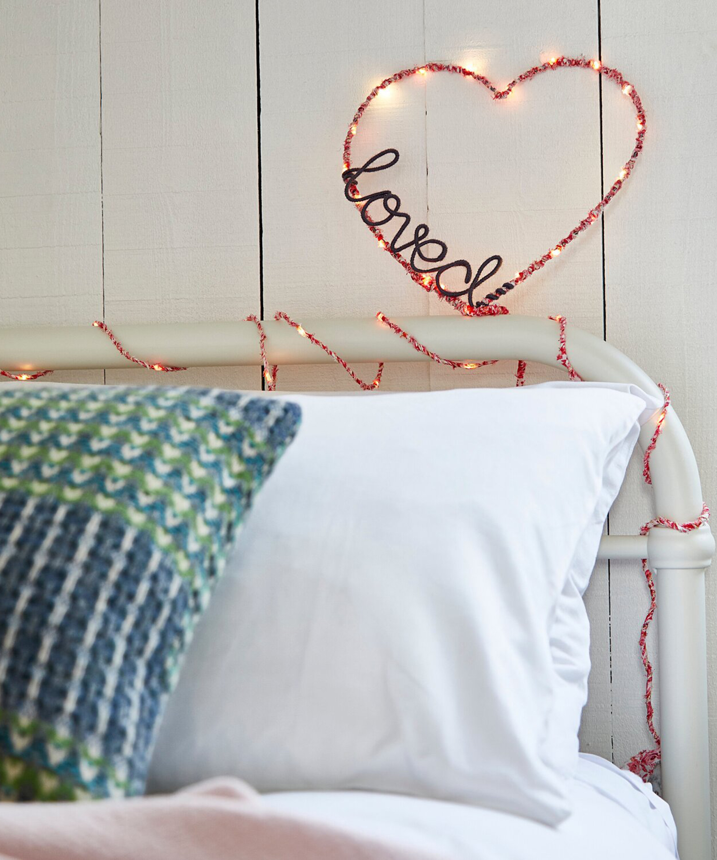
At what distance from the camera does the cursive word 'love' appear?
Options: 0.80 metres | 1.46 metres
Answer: 1.46 metres
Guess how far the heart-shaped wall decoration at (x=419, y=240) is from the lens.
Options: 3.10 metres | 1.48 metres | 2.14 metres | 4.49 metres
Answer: 1.48 metres
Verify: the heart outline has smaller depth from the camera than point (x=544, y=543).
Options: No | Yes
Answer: No
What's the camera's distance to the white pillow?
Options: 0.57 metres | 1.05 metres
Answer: 1.05 metres
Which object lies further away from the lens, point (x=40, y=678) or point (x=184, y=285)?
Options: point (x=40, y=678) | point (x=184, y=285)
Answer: point (x=184, y=285)
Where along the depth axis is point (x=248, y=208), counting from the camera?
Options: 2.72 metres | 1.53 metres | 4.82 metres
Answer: 1.53 metres
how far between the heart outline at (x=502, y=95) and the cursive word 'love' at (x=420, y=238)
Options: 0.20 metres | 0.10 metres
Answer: 0.20 metres
